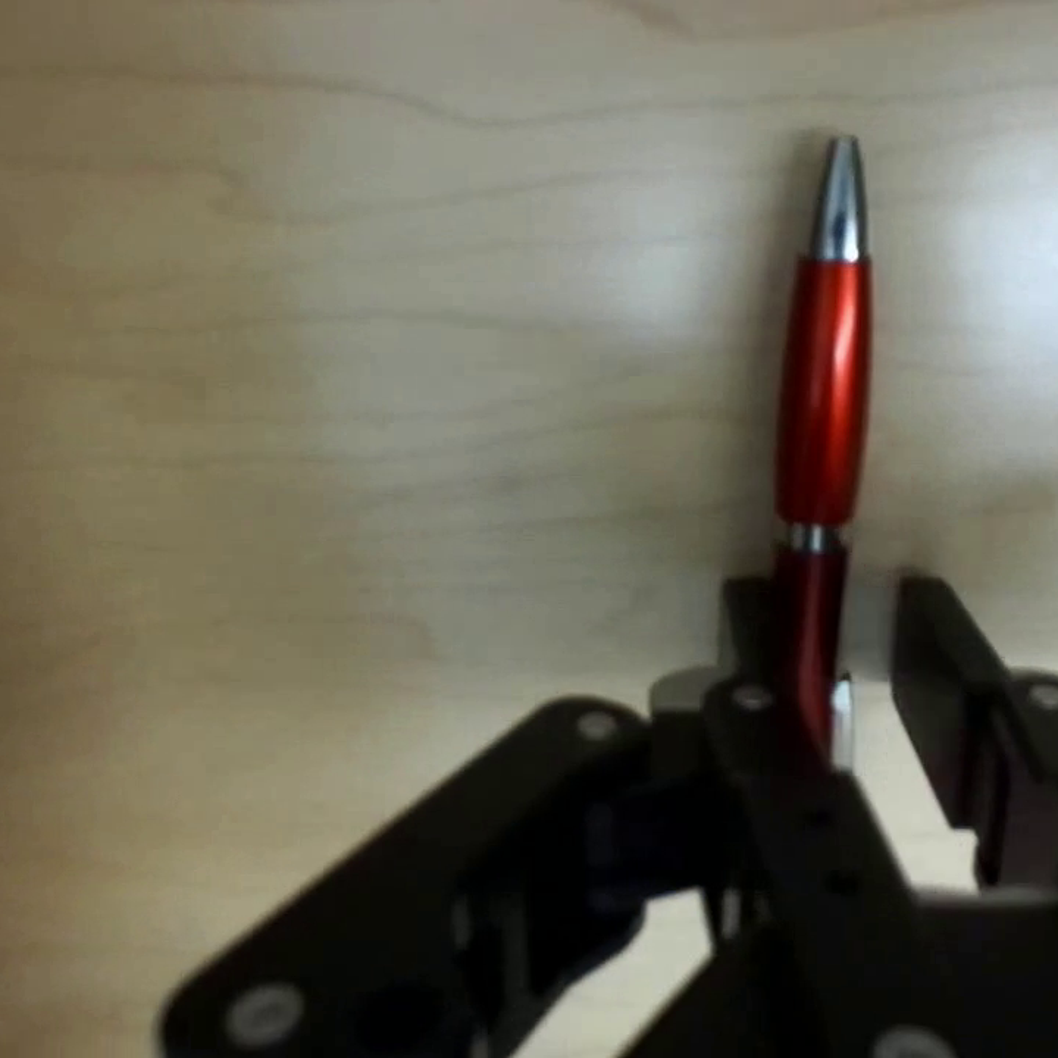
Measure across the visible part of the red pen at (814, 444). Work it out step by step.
Actual size ≈ 1.2 cm
Endpoints: (777, 441), (862, 449)
Apparent size = √((862 − 777)² + (449 − 441)²) = 85 px
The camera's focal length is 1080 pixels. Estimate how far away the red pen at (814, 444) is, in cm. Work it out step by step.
Distance from the camera = focal length × actual size / apparent size = 1080 × 1.2 / 85 = 15.2 cm
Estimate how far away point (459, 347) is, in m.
0.165
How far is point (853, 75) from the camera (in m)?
0.146
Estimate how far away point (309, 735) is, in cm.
19.4
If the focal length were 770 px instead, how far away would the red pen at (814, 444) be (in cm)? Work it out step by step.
Distance from the camera = focal length × actual size / apparent size = 770 × 1.2 / 85 = 10.9 cm
